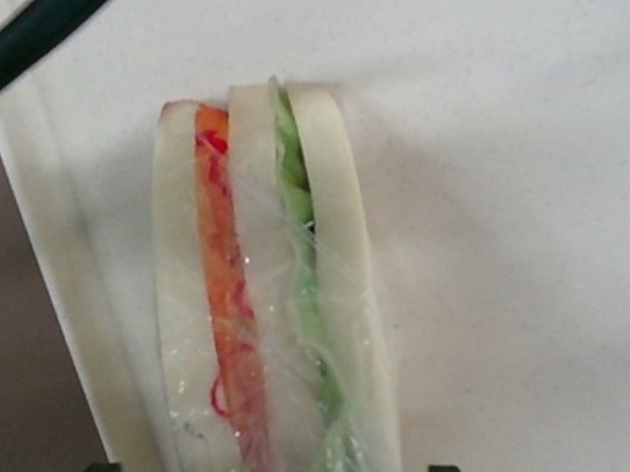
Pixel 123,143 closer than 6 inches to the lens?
no
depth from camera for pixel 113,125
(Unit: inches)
7.6 inches
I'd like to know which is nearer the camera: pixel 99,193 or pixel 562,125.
pixel 562,125
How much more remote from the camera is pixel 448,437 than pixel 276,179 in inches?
2.2 inches
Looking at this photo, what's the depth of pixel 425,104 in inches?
7.0 inches
